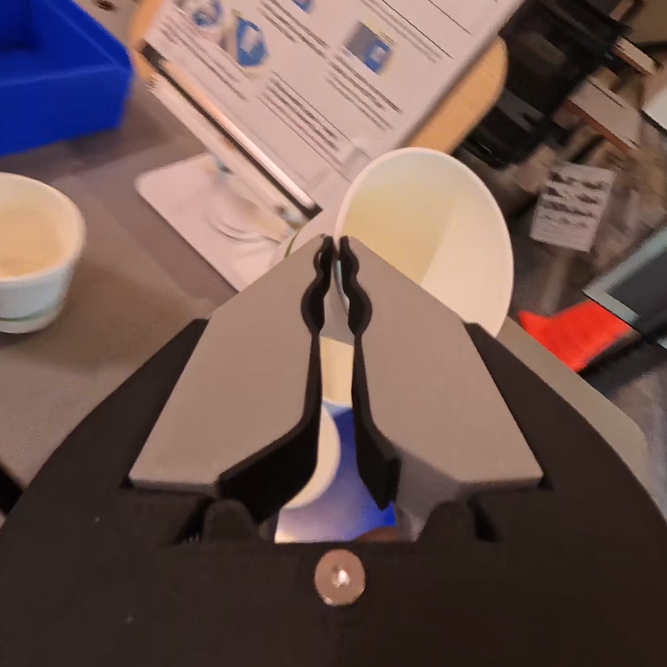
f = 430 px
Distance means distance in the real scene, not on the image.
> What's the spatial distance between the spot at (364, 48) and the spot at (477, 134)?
~170.9 cm
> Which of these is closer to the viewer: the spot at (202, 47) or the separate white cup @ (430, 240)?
The separate white cup @ (430, 240)
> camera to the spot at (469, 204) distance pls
~17.7 cm
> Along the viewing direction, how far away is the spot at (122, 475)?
~6.8 cm
